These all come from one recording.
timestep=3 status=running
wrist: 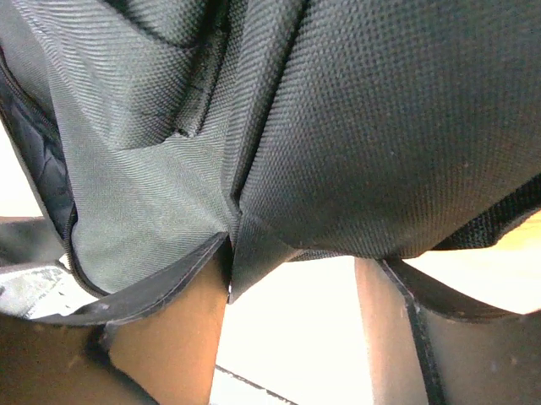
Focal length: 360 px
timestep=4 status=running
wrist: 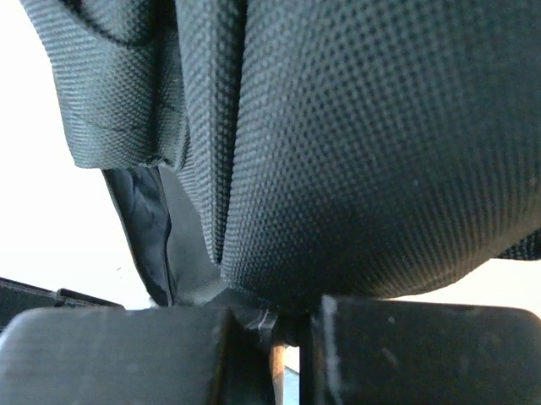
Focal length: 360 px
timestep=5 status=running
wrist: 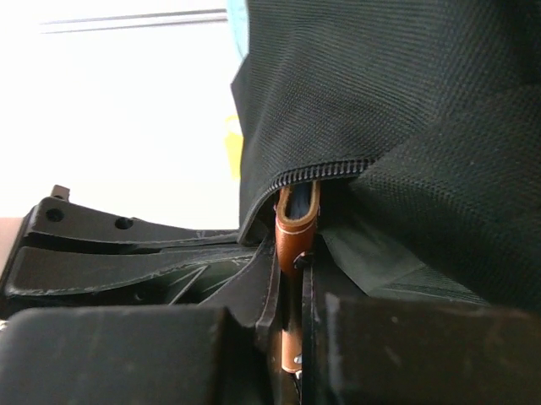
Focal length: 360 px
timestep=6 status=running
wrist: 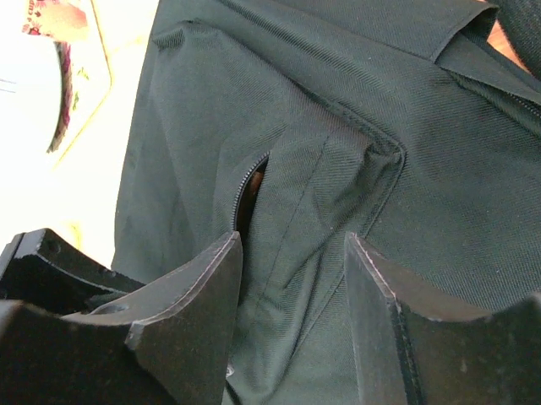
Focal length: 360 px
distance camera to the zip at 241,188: 21.3 cm
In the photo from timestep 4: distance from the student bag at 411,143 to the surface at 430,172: 0.7 cm
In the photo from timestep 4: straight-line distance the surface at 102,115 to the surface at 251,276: 5.7 cm
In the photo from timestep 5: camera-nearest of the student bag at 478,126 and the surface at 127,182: the student bag at 478,126
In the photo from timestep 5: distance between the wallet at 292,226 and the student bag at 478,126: 5.3 cm
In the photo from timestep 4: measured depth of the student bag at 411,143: 5.8 cm
